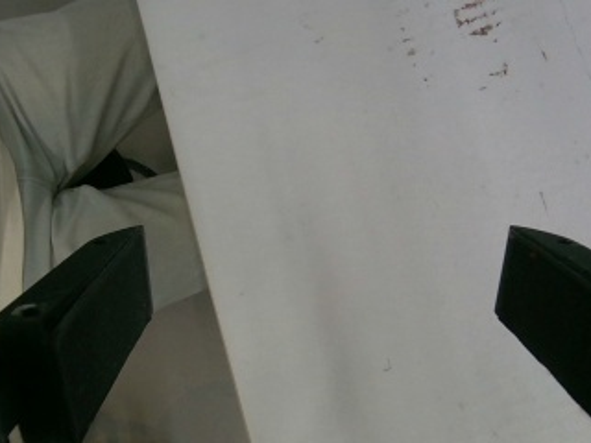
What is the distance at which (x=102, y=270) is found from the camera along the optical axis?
75mm

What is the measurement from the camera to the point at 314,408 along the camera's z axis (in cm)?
26.4

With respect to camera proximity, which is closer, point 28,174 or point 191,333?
point 28,174

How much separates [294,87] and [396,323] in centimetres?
18.0

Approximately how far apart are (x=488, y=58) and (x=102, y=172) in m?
0.464

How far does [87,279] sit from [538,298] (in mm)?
90

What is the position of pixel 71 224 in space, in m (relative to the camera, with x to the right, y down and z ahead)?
(-0.234, 0.003, 0.411)

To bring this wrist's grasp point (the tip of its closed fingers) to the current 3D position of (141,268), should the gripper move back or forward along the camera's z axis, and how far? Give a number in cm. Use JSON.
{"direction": "back", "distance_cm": 2.2}

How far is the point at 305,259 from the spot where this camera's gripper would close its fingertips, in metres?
0.165

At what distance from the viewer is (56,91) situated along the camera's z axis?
1.404 feet

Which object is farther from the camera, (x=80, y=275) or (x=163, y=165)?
(x=163, y=165)

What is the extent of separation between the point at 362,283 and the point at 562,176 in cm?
15.8

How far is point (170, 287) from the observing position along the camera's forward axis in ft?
1.360

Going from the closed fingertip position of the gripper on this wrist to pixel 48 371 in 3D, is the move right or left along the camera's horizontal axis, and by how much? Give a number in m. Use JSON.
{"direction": "left", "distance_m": 0.043}

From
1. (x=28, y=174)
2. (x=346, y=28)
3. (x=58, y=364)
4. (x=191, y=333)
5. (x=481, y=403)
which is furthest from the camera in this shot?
(x=191, y=333)

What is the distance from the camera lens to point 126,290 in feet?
0.272

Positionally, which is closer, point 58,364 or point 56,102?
point 58,364

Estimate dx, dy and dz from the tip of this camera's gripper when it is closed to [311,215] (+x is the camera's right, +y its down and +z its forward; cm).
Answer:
(0.5, -1.1, 16.7)

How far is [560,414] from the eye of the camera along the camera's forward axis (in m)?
0.263

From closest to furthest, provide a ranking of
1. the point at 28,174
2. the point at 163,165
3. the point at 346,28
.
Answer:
the point at 346,28, the point at 28,174, the point at 163,165

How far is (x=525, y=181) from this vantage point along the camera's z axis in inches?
11.06

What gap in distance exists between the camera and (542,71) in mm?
290

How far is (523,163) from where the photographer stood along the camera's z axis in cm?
28.3

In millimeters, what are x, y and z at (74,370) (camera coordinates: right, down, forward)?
(-36, 24, 64)

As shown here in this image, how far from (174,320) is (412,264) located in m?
0.744

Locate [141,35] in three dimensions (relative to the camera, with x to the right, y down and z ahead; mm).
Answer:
(-175, -211, 449)
